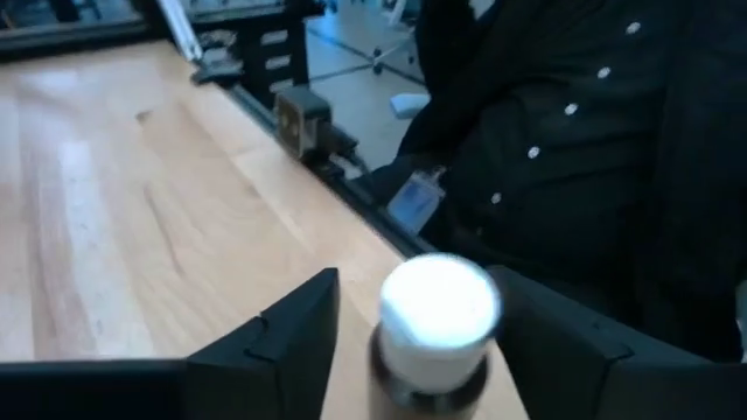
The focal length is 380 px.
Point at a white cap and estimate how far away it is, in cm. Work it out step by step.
Location: (439, 292)
Edges: (407, 382), (459, 257)
Span in pixels = √((459 − 407)² + (382 − 257)²) = 135 px
Actual span ≈ 3.3 cm
Depth = focal length × actual span ÷ span in pixels = 380 × 3.3 ÷ 135 = 9.3 cm
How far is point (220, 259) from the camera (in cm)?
23.5
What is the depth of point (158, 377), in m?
0.035
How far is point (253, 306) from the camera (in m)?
0.210
